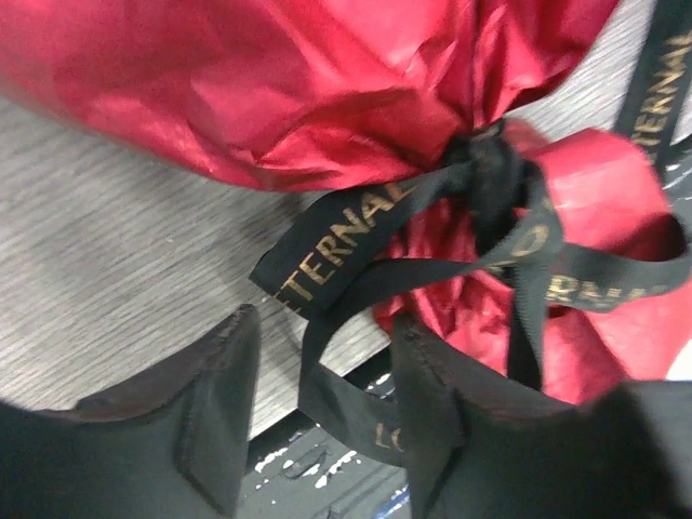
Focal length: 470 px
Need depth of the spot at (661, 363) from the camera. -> I'd estimate 0.159m.
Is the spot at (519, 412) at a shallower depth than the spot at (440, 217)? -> Yes
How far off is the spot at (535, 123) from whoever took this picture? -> The camera is 0.201m from the spot at (535, 123).
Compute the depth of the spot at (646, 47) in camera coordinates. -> Its depth is about 0.216m.
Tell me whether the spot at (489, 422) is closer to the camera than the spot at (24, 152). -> Yes
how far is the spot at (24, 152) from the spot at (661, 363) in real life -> ~0.212m
